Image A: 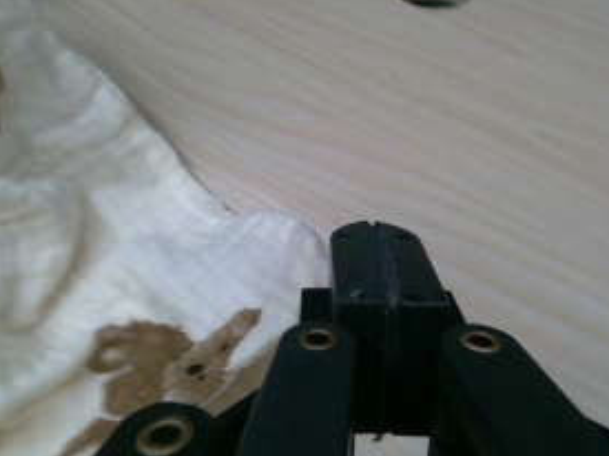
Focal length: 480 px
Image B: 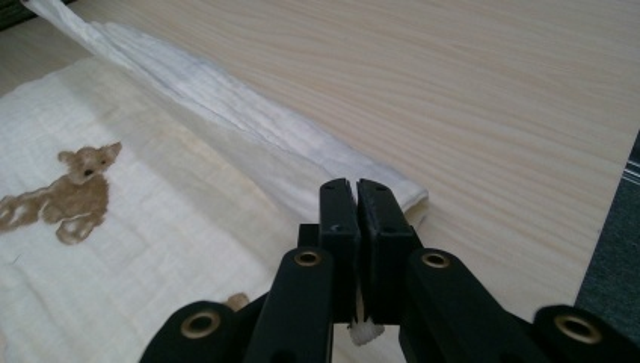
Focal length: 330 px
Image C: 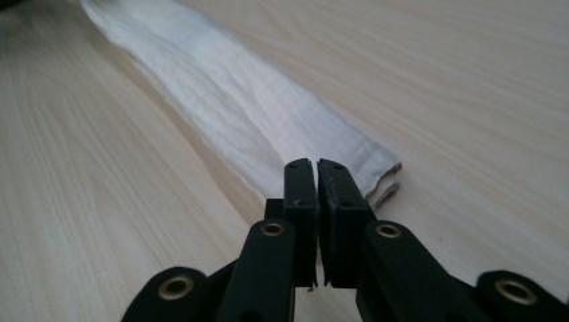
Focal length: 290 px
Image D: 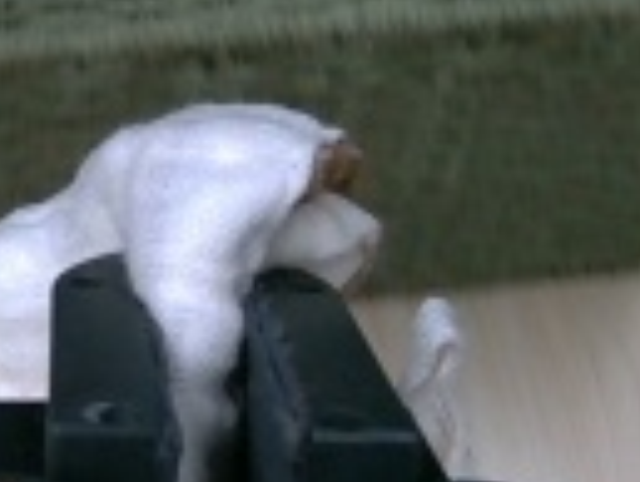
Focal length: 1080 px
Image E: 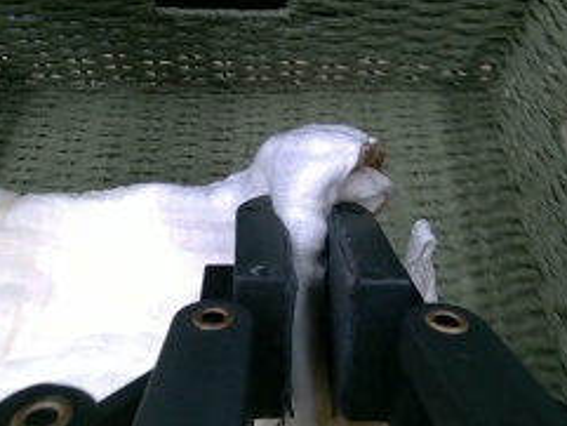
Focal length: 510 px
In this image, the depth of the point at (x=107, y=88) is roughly 0.36 m.
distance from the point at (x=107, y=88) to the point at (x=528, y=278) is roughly 0.31 m
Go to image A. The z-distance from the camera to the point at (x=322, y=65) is 0.27 m.
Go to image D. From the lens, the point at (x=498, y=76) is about 0.24 m away.
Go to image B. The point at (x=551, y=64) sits 0.24 m from the camera.
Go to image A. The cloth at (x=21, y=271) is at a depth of 0.19 m.
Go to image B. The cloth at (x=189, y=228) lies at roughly 0.17 m from the camera.
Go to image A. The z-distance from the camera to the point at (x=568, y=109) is 0.24 m.
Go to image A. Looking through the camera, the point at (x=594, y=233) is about 0.19 m away.
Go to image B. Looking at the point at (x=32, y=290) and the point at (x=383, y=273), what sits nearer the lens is the point at (x=383, y=273).
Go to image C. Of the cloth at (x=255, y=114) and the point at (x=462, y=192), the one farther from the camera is the cloth at (x=255, y=114).
